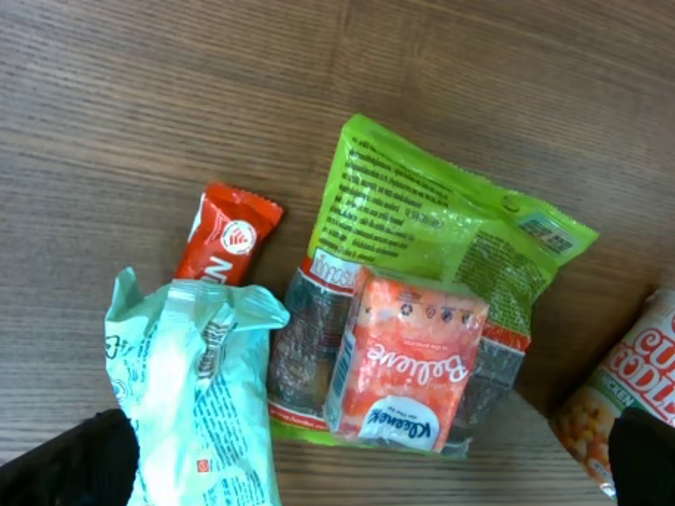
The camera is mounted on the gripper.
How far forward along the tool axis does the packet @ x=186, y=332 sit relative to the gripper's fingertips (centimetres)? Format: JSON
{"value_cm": 7.7}
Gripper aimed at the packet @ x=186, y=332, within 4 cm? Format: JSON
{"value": false}
